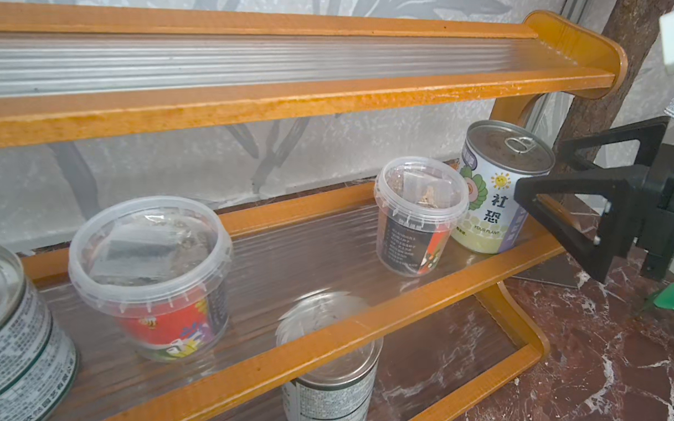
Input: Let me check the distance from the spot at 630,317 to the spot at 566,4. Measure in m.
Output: 0.566 metres
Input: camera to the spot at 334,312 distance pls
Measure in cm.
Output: 27.0 centimetres
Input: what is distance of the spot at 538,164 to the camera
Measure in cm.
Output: 27.6 centimetres
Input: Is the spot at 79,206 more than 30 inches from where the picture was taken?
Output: no
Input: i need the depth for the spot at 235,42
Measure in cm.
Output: 22.7 centimetres
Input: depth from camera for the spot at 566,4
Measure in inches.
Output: 27.2 inches
